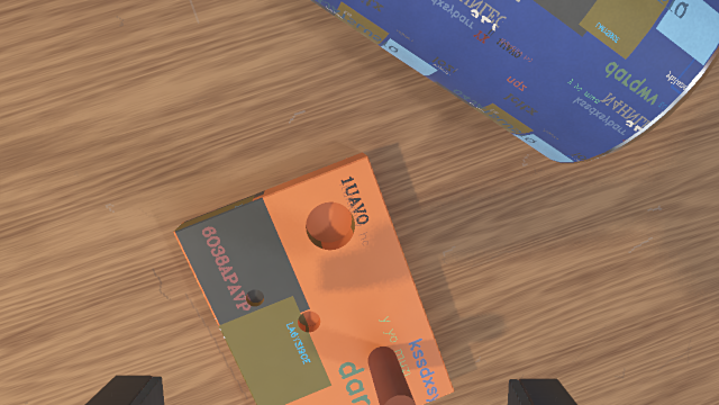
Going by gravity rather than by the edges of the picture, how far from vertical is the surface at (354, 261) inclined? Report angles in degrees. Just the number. 90
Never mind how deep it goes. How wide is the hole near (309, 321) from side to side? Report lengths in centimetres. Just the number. 1
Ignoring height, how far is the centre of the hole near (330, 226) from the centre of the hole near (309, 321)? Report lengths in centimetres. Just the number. 4
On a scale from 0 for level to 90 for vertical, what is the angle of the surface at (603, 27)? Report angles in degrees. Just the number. 14
